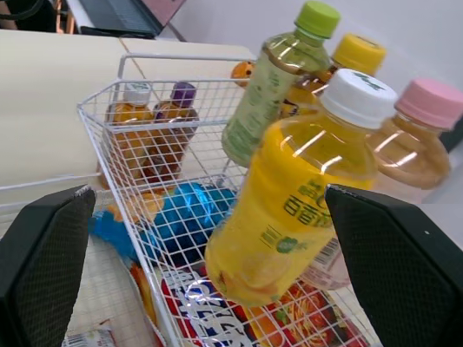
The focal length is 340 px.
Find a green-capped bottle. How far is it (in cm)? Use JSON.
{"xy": [294, 54], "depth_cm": 26.2}
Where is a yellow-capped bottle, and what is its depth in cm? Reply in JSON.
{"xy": [278, 227], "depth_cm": 17.4}
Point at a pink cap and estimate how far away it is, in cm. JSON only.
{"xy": [433, 101], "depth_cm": 17.4}
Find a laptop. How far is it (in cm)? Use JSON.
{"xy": [139, 14], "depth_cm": 121.3}
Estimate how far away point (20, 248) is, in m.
0.06
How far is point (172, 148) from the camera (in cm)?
41.5
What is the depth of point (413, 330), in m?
0.07
